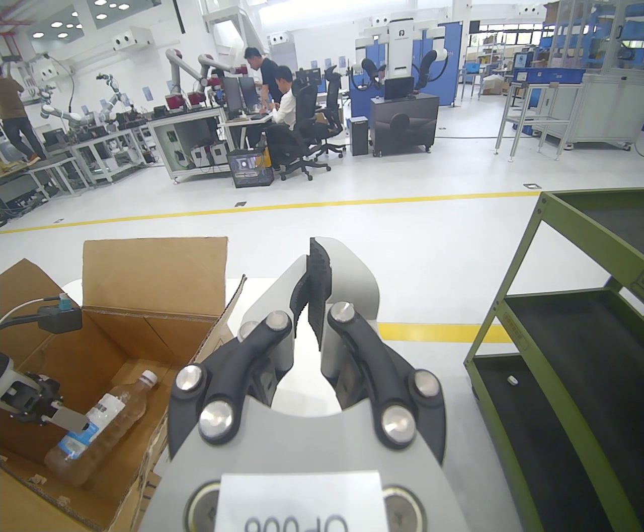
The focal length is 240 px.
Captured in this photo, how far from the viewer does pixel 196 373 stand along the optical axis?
71mm

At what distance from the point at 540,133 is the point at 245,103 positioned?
167.06 inches

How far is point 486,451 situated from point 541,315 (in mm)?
508

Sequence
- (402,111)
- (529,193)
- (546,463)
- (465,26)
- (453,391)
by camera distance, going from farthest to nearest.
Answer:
(465,26) > (402,111) > (529,193) > (453,391) > (546,463)

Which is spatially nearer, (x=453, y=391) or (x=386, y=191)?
(x=453, y=391)

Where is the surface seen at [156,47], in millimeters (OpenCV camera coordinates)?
(-2830, -3927, 4170)

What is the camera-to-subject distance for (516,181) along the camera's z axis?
2.217 metres

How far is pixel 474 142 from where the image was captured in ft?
10.624

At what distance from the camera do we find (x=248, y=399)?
0.065 meters

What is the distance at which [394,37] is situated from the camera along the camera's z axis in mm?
3503

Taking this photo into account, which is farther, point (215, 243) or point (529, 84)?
point (529, 84)

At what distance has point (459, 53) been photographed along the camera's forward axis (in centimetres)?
403.1

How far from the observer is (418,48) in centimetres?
391.5

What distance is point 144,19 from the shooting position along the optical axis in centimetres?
392.6

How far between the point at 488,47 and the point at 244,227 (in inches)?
245.67

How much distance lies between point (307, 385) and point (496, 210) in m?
2.179

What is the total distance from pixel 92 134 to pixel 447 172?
5355 millimetres

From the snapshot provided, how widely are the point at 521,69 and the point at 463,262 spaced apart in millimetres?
2533

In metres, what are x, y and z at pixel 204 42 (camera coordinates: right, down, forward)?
(-1.888, -3.890, 4.087)

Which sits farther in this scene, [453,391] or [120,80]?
[120,80]

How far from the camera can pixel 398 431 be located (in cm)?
5.4

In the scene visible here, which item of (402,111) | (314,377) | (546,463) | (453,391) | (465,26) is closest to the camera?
(314,377)

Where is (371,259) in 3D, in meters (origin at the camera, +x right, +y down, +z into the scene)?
(0.403, 0.005, 1.623)
